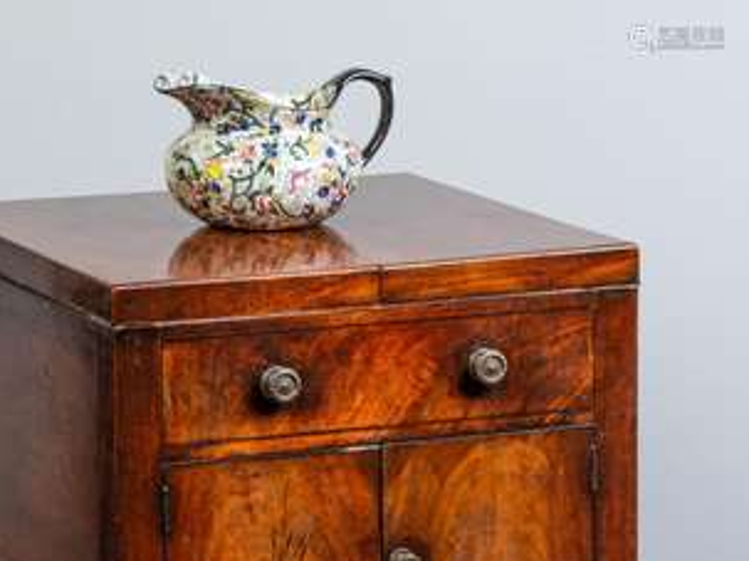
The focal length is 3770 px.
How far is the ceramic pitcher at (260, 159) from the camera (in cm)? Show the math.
Edges: (154, 89), (394, 89)
Actual span ≈ 22.7 cm
Apparent span = 394 - 154 = 240 px
Depth = focal length * actual span / apparent span = 3770 * 22.7 / 240 = 356.6 cm
